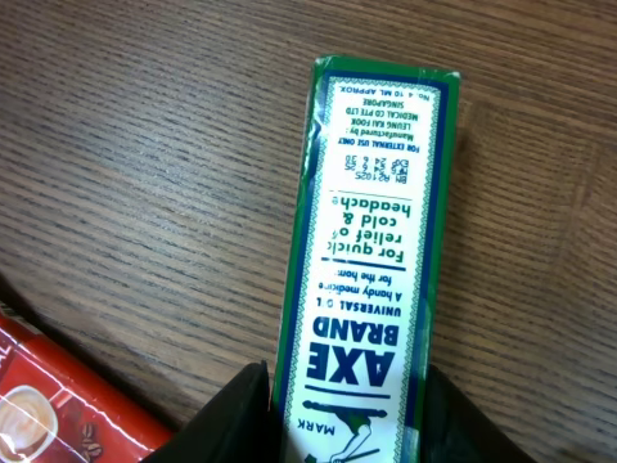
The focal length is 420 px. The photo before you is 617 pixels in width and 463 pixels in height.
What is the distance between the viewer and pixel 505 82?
4.44 inches

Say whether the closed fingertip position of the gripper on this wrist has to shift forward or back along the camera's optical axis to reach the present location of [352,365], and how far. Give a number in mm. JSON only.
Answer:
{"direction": "back", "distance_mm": 18}

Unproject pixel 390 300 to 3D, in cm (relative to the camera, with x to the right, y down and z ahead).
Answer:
(1.5, 1.3, 7.8)

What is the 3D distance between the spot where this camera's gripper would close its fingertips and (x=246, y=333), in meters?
0.03

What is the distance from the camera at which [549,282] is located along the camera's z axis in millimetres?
105

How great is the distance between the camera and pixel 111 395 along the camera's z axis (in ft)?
0.34

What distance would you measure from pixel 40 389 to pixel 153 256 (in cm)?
3.9

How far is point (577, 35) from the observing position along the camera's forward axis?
0.369 feet

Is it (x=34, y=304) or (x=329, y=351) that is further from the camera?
(x=34, y=304)

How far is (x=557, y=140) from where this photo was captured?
10.9 centimetres

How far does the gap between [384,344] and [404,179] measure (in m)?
0.03

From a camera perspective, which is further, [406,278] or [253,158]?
[253,158]

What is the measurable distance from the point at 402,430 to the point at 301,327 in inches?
1.04

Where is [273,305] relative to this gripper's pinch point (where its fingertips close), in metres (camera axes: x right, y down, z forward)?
(-0.017, -0.015, 0.016)

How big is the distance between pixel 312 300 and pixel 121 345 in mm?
62

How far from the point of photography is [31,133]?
0.12m

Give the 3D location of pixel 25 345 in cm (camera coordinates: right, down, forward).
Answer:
(-6.7, 2.7, 10.5)

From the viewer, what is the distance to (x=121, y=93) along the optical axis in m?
0.12

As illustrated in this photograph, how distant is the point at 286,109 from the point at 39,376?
0.296 ft

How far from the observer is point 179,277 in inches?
4.48

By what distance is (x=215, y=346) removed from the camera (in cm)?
11.1

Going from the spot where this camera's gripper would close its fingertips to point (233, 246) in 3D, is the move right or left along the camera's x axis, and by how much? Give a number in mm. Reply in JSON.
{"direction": "left", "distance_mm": 27}

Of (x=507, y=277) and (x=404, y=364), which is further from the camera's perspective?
(x=507, y=277)

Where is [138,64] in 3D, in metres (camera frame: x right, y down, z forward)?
(-0.049, -0.048, 0.123)

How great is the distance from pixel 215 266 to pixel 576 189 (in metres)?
0.10
